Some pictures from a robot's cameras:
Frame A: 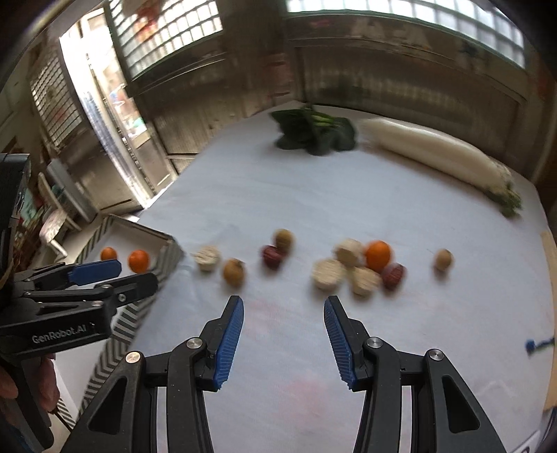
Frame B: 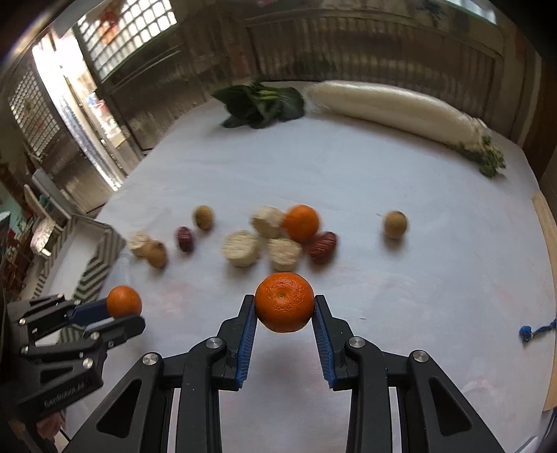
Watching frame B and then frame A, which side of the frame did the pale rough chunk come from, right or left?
Left.
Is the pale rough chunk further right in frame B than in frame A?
No.
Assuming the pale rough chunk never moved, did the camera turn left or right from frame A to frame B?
Right.
